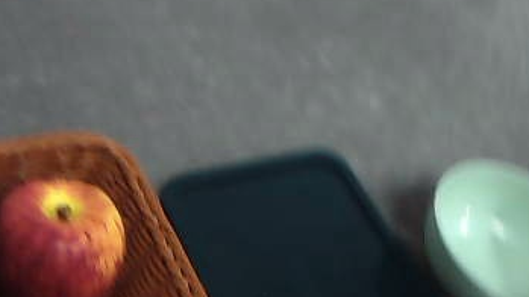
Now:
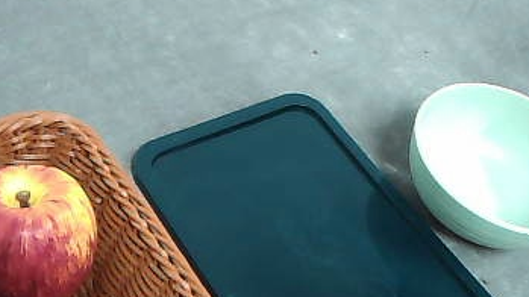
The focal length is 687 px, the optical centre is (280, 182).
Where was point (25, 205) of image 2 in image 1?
[63, 217]
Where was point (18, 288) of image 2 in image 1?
[44, 295]
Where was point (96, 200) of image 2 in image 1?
[127, 223]
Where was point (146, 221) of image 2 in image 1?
[171, 249]
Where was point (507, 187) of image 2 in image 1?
[514, 269]
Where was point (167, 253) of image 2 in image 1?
[188, 283]
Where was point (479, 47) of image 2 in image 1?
[501, 133]
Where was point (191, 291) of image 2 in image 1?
out of view
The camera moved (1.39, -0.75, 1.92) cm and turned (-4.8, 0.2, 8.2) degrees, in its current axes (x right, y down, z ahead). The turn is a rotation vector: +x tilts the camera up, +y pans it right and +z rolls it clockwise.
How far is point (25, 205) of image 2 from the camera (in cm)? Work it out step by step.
Match in image 1: (63, 217)
Lens distortion: small
With the camera's turn undone = (63, 217) rotated by (4.8, -0.2, -8.2) degrees = (64, 190)
Parallax in x = 64 - 25 = 39 px
Pixels from centre = 64 - 280 = -216 px
Depth = (focal length × move right - pixels from centre × move ahead) / parallax = (687 × 1.39 - (-216) × 1.92) / 39 = (954.93 - (-414.72)) / 39 = 1369.65 / 39 = 35.1 cm
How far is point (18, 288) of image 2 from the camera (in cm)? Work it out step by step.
Match in image 1: (44, 295)
Lens distortion: small
With the camera's turn undone = (44, 295) rotated by (4.8, -0.2, -8.2) degrees = (58, 269)
Parallax in x = 58 - 18 = 40 px
Pixels from centre = 58 - 280 = -222 px
Depth = (focal length × move right - pixels from centre × move ahead) / parallax = (687 × 1.39 - (-222) × 1.92) / 40 = (954.93 - (-426.24)) / 40 = 1381.17 / 40 = 34.5 cm
